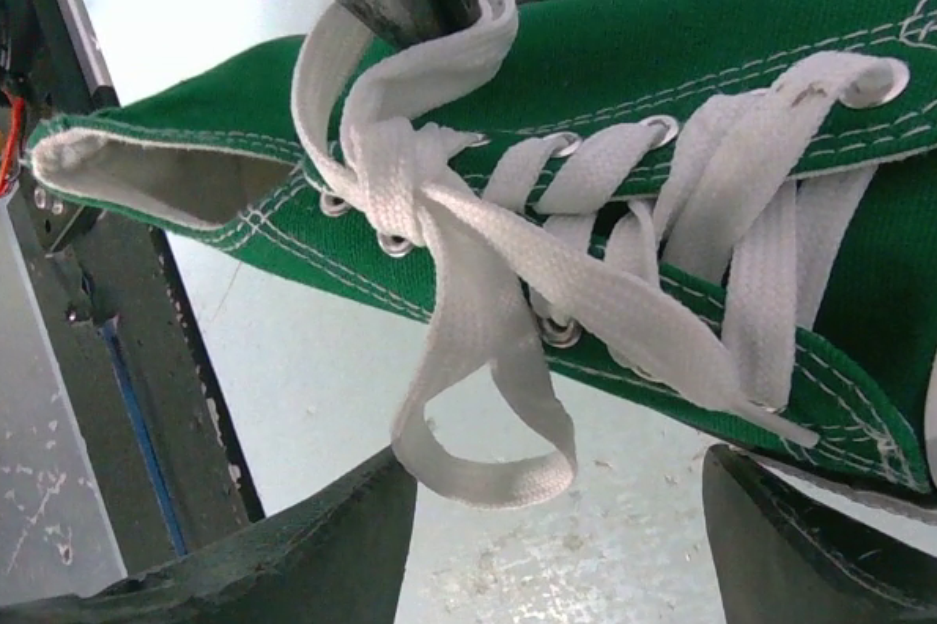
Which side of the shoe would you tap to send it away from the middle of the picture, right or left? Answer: left
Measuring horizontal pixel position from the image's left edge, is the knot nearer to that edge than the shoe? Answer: yes
